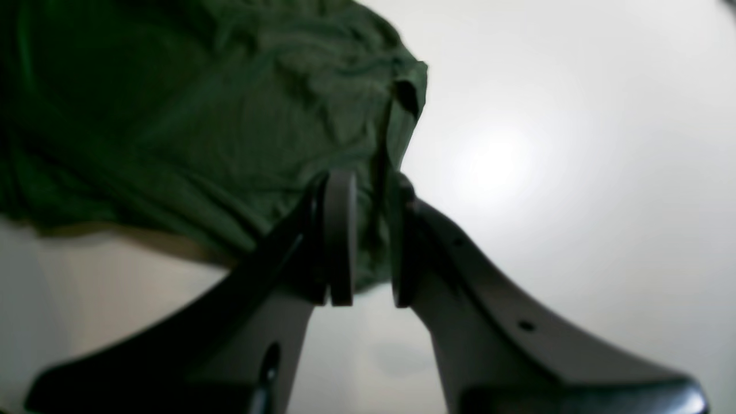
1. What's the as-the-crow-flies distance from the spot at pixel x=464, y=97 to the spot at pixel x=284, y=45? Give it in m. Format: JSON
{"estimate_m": 0.183}
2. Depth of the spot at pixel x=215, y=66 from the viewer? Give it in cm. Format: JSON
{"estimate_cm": 27.4}
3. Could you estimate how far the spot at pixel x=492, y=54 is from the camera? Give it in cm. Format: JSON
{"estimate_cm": 34.0}
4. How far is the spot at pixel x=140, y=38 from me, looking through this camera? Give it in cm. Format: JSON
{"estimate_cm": 26.6}
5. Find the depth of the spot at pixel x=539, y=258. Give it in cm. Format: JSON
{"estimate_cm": 31.4}
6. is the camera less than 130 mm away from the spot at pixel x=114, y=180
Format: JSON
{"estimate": false}
